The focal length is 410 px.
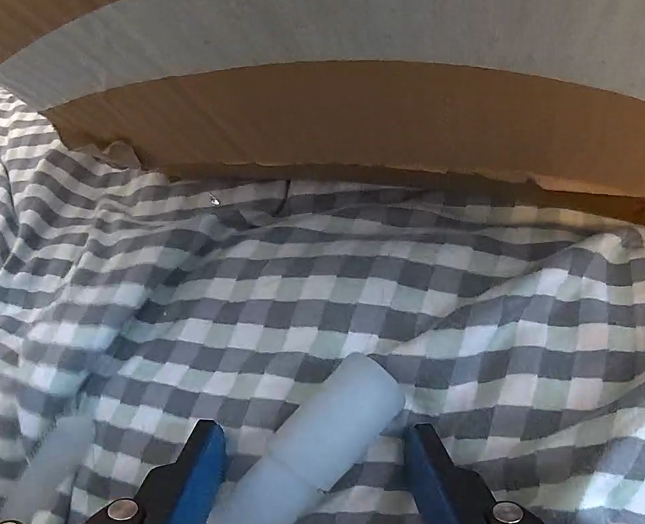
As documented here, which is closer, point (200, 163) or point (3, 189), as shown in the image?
point (200, 163)

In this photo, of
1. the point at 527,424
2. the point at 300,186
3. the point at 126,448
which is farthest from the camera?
the point at 300,186

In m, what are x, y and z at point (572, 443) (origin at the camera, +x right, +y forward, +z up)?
(0.064, 0.083, -0.043)

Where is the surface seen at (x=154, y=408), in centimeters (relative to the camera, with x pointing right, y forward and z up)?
(-5.8, 12.7, -4.8)

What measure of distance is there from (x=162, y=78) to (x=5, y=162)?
22.4cm

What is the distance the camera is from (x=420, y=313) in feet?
0.403

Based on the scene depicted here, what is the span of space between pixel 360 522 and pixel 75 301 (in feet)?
0.469

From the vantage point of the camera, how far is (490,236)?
0.442ft

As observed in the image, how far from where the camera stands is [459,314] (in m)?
0.115

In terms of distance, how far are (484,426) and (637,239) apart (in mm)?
86

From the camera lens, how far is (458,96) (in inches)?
3.44

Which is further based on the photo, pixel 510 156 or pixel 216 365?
pixel 216 365

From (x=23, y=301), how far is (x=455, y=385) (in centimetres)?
20.0

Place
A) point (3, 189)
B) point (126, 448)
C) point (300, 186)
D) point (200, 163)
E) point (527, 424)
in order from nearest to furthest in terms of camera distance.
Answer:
point (527, 424), point (126, 448), point (200, 163), point (300, 186), point (3, 189)

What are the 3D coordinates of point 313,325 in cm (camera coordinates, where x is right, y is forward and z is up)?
(-0.3, 13.0, -2.0)

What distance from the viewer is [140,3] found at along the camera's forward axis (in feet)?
0.242

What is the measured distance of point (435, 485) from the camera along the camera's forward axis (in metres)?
0.078

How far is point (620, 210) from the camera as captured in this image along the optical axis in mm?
113

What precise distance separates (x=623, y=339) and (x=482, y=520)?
7.1 cm

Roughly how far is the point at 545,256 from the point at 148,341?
144 millimetres

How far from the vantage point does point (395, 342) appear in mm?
119

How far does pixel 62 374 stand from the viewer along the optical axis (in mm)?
138

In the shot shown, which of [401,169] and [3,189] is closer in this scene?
[401,169]
